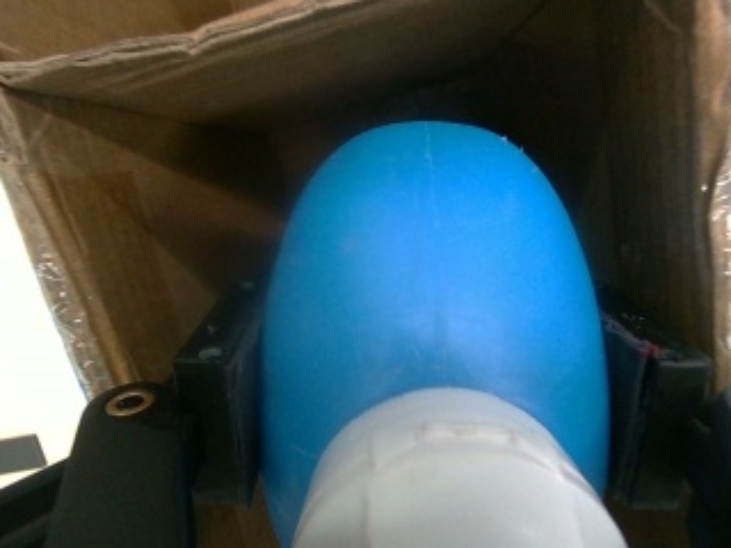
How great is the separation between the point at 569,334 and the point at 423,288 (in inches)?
0.92

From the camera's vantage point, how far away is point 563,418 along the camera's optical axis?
0.07 m

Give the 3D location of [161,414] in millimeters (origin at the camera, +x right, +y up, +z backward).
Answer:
(-27, -18, -65)

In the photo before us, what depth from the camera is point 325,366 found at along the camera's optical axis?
7.4 centimetres

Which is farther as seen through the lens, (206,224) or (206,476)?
(206,224)

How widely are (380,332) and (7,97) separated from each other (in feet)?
0.20

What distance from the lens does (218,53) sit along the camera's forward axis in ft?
0.25

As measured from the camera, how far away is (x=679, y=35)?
0.223 ft

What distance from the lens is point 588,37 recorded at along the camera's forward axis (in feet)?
0.32

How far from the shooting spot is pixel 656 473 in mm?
74

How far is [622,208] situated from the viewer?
0.273 ft

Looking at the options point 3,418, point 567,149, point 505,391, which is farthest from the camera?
point 3,418

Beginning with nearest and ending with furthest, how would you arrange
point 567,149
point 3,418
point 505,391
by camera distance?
point 505,391, point 567,149, point 3,418

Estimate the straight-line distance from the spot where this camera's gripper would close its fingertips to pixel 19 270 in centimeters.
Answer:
25.9

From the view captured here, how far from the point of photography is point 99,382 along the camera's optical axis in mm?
73

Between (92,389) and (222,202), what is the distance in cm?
8.4

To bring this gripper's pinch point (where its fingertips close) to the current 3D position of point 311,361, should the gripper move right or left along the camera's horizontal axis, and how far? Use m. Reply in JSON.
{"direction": "left", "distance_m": 0.019}

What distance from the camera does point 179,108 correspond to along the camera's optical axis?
11.0 centimetres

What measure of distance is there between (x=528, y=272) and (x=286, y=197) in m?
0.17

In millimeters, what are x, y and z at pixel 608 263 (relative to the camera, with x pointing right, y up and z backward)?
(48, 2, -96)

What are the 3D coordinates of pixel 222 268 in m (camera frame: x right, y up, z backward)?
(-0.040, 0.002, -0.138)

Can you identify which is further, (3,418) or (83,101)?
(3,418)

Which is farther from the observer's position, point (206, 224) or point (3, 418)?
point (3, 418)

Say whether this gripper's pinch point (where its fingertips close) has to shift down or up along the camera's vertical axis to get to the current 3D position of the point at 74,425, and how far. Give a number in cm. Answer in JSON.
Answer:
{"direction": "down", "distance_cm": 8.4}

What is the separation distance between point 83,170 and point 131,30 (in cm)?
5.2

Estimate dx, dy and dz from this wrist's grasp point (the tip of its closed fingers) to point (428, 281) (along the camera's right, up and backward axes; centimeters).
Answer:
(-0.2, 0.6, 4.0)

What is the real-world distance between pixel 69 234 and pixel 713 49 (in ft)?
0.32
